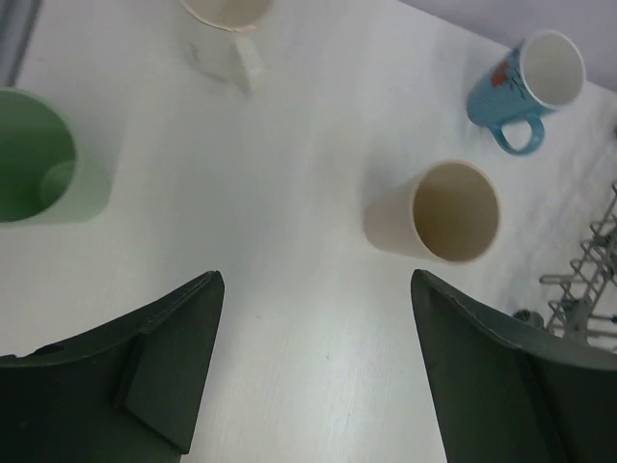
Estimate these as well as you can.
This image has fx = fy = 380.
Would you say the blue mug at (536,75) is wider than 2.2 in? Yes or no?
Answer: yes
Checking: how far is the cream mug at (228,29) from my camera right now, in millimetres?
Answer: 288 mm
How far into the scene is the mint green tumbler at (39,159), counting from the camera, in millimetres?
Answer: 320 mm
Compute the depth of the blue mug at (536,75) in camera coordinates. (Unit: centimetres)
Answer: 41.9 cm
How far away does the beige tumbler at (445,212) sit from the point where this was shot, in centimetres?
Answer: 37.6 cm
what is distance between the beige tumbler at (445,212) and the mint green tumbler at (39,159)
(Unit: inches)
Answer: 14.8 in
